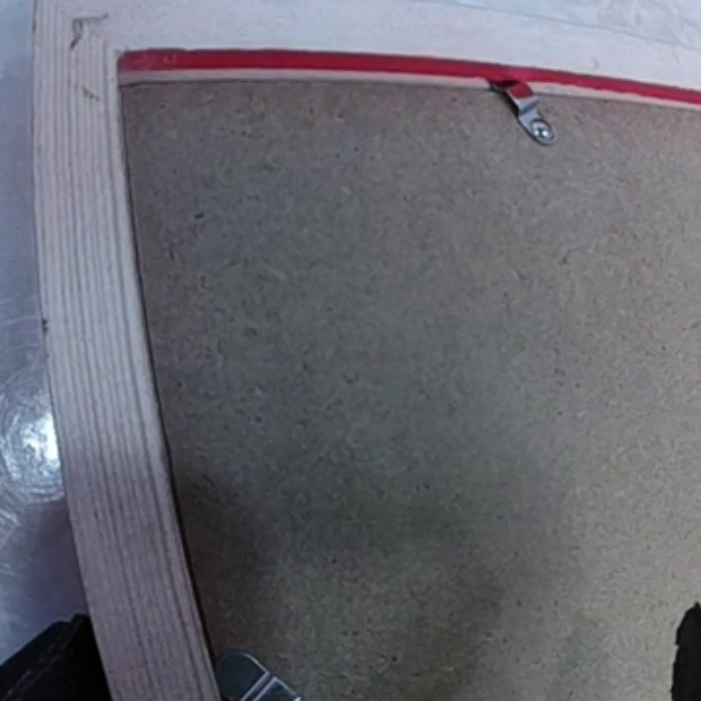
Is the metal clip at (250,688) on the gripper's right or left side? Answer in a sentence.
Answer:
In the photo, the metal clip at (250,688) is found to the left of the gripper.
